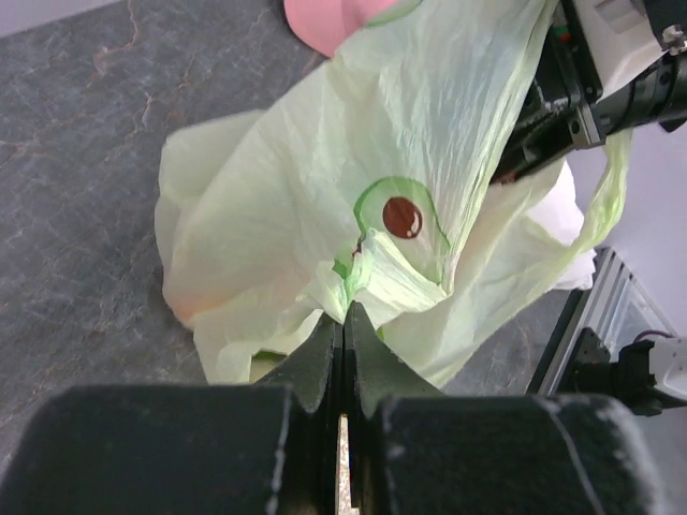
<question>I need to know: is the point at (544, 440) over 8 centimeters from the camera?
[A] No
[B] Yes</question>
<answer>[A]</answer>
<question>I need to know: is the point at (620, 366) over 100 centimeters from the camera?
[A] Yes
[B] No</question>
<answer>[B]</answer>
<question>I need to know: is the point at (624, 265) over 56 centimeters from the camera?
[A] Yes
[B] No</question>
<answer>[A]</answer>
